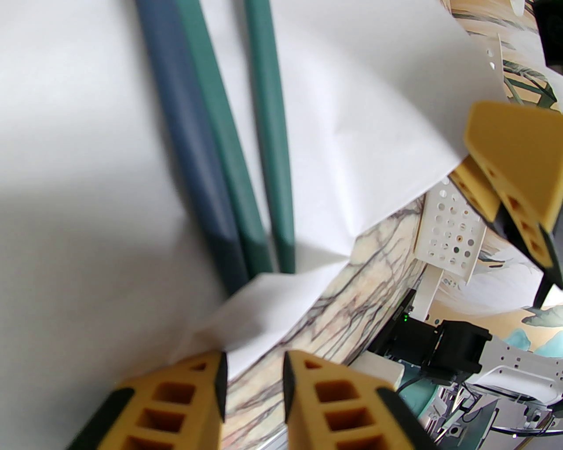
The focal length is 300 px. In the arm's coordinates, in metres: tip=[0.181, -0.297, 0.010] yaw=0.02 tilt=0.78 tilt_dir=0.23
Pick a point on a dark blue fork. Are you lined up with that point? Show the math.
Dark blue fork: at (184, 131)
Spot straight below the gripper: (236, 348)
Gap right in the image ~ -0.018 m
Gap up in the image ~ 0.070 m
Image right, in the arm's axes = (cos(yaw), sin(yaw)) = (cos(0.02), sin(0.02)) = (1.000, 0.020)
Image up, in the arm's axes = (-sin(yaw), cos(yaw)) = (-0.020, 1.000)
Move = gap right * image right + gap up * image up = -0.018 * (1.000, 0.020) + 0.070 * (-0.020, 1.000) = (-0.019, 0.070) m
Target = tip + move = (0.181, -0.297) + (-0.019, 0.070) = (0.162, -0.227) m
Distance to move = sqrt((-0.019)**2 + 0.070**2) = 0.073 m
Lined up (within 0.02 m)? 0.073 >= 0.02, so no
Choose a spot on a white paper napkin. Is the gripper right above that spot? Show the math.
White paper napkin: at (88, 184)
Spot straight below the gripper: (236, 348)
Gap right in the image ~ -0.037 m
Gap up in the image ~ 0.062 m
Image right, in the arm's axes = (cos(yaw), sin(yaw)) = (cos(0.02), sin(0.02)) = (1.000, 0.020)
Image up, in the arm's axes = (-sin(yaw), cos(yaw)) = (-0.020, 1.000)
Move = gap right * image right + gap up * image up = -0.037 * (1.000, 0.020) + 0.062 * (-0.020, 1.000) = (-0.038, 0.061) m
Target = tip + move = (0.181, -0.297) + (-0.038, 0.061) = (0.143, -0.236) m
Distance to move = sqrt((-0.038)**2 + 0.061**2) = 0.072 m
Lined up (within 0.02 m)? 0.072 >= 0.02, so no
